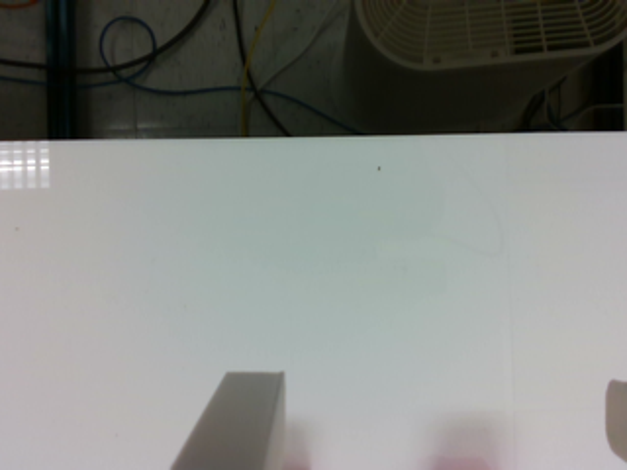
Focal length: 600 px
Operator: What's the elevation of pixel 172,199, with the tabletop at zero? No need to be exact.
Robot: 0 centimeters
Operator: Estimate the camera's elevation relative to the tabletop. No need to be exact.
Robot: 32 centimeters
